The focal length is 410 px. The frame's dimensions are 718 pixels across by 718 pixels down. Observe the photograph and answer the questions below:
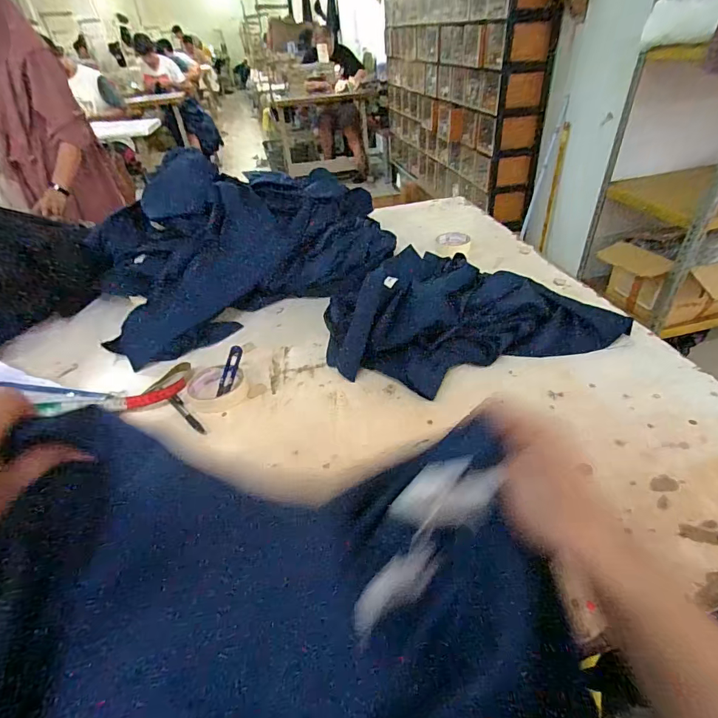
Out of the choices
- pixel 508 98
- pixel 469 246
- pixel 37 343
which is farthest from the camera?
pixel 508 98

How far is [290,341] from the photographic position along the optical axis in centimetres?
75.4

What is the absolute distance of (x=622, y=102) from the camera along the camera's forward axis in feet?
5.032

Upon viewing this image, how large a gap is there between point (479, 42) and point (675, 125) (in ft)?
3.537

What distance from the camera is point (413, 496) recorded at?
0.249m

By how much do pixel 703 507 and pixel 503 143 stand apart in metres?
2.111

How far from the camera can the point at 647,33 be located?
139.3 cm

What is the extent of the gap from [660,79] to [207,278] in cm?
160.5

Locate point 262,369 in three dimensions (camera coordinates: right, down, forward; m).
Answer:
(-0.153, 0.021, 0.690)

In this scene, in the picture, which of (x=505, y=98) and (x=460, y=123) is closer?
(x=505, y=98)

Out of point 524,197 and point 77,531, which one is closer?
point 77,531

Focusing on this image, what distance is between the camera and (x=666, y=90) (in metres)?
1.361

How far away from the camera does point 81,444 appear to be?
0.896 ft

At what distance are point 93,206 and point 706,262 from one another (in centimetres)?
223.7

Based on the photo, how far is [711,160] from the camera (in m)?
1.246

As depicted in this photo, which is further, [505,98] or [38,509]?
[505,98]

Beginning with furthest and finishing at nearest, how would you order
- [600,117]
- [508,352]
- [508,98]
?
[508,98], [600,117], [508,352]

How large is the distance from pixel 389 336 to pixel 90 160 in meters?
1.550

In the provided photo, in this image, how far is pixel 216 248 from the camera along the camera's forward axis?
2.737 ft

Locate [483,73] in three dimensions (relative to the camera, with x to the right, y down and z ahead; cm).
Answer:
(60.4, -134.3, 204.8)

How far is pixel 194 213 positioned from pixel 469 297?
55.6 centimetres

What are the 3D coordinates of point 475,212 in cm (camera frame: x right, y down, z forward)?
(32.3, -39.2, 113.6)

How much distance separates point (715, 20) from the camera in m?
1.172
